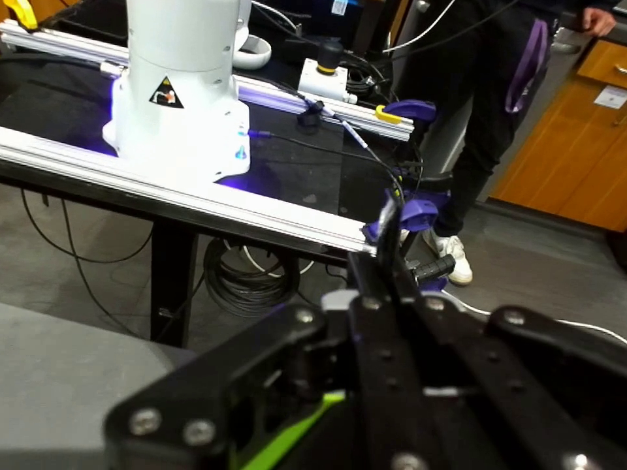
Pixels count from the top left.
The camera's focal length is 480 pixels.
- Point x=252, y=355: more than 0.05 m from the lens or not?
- Yes.
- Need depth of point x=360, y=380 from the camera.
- Approx. 0.091 m.
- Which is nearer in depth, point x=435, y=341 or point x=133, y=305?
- Point x=435, y=341.
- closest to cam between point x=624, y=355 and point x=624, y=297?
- Point x=624, y=355.
